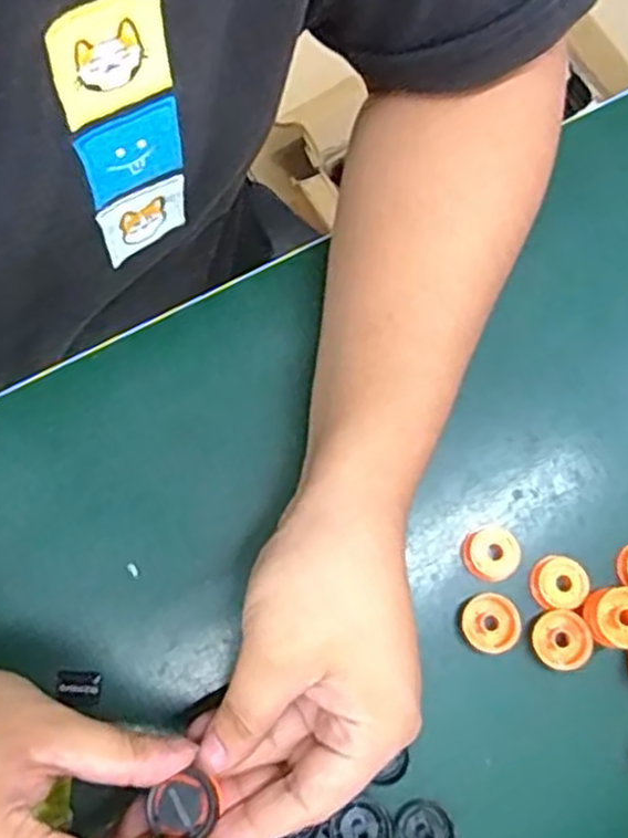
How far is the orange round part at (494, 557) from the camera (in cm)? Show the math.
Opposite edges: (460, 553), (521, 553)
True size ≈ 2.8 cm
Size in pixels = 521 − 460 = 61 px
Focal length ≈ 810 px
Distance = focal length × true size / size in pixels = 810 × 2.8 / 61 = 37.2 cm
